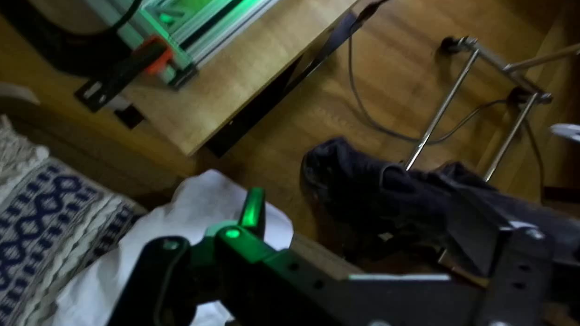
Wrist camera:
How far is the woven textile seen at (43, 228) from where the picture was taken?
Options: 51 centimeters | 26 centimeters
51 centimeters
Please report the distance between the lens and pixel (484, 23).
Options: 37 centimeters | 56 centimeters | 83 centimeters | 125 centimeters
125 centimeters
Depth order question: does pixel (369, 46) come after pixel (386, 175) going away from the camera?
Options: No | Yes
Yes
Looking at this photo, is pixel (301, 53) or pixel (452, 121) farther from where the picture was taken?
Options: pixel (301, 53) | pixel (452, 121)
pixel (452, 121)
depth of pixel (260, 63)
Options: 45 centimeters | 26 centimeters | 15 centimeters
45 centimeters
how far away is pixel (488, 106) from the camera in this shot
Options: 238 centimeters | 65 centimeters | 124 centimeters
124 centimeters
